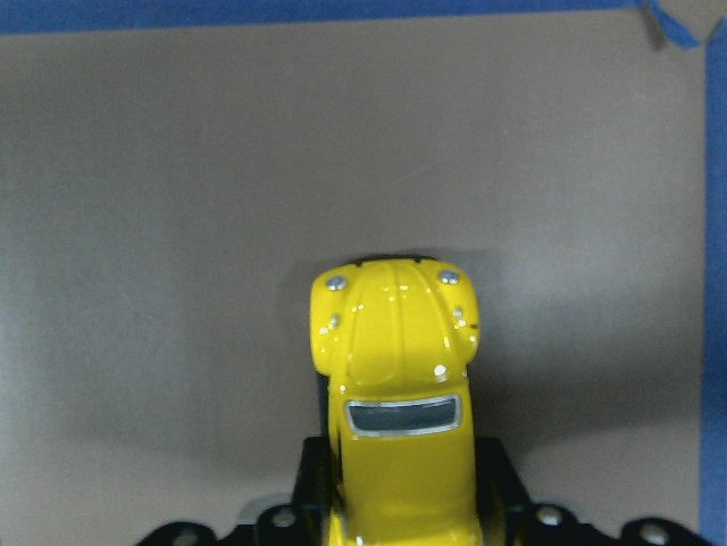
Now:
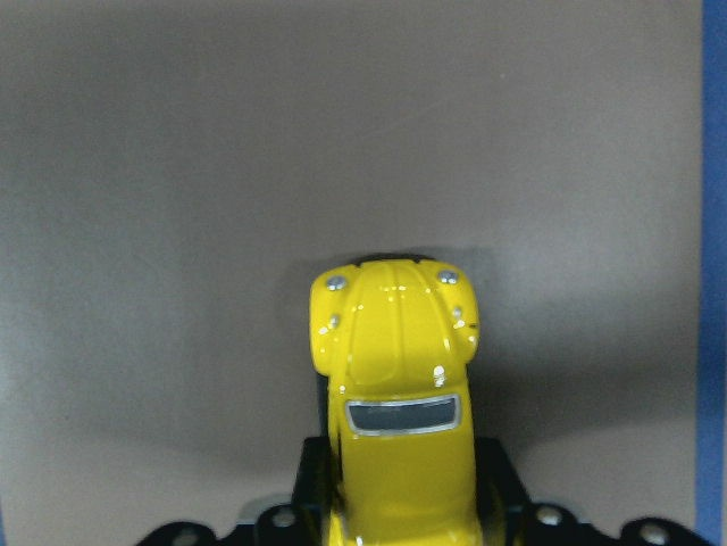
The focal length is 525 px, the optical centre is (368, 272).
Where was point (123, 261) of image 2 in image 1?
[124, 314]
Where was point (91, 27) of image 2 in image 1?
[91, 80]
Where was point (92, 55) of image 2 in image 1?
[92, 108]
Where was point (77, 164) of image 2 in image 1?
[78, 218]
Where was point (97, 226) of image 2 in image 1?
[98, 280]
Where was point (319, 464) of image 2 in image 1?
on the gripper
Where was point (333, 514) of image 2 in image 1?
on the gripper
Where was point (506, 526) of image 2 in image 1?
on the gripper
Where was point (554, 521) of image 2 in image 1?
on the gripper
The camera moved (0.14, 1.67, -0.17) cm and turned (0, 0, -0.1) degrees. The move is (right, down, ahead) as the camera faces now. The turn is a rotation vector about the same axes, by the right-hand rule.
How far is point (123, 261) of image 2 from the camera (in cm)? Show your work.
In image 1: (124, 314)
Lens distortion: small
Without the rotation = (124, 314) rotated by (0, 0, 0.1) degrees = (124, 314)
Parallax in y = 314 − 261 = 53 px
Pixels from centre = 314 − 272 = 42 px
Depth = (focal length × move down − pixels from centre × move ahead) ÷ parallax = (525 × 1.67 − 42 × (-0.17)) ÷ 53 = (876.75 − (-7.14)) ÷ 53 = 883.89 ÷ 53 = 16.7 cm
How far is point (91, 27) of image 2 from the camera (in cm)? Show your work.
In image 1: (91, 80)
Lens distortion: small
Without the rotation = (91, 80) rotated by (0, 0, 0.1) degrees = (91, 80)
Parallax in y = 80 − 27 = 53 px
Pixels from centre = 80 − 272 = -192 px
Depth = (focal length × move down − pixels from centre × move ahead) ÷ parallax = (525 × 1.67 − (-192) × (-0.17)) ÷ 53 = (876.75 − 32.64) ÷ 53 = 844.11 ÷ 53 = 15.9 cm
